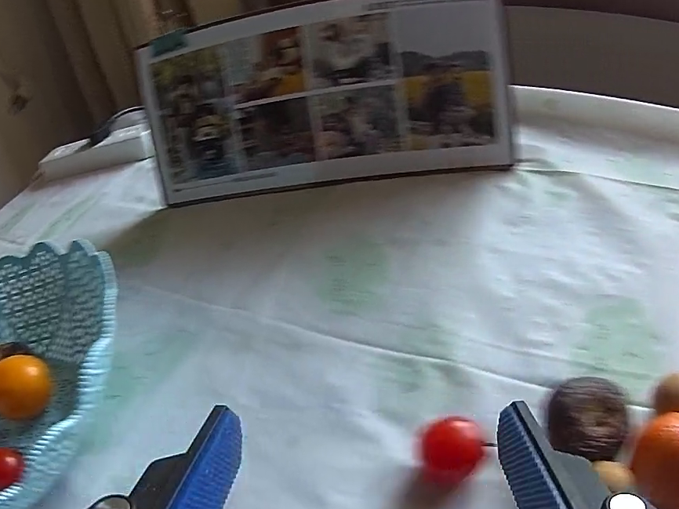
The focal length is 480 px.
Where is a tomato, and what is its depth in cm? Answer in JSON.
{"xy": [454, 447], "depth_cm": 17.3}
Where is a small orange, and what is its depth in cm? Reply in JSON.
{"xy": [19, 383], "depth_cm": 21.7}
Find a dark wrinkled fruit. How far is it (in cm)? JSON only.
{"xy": [590, 422], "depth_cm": 16.8}
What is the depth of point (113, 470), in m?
0.205
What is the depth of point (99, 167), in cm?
50.1
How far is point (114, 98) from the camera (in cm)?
79.5
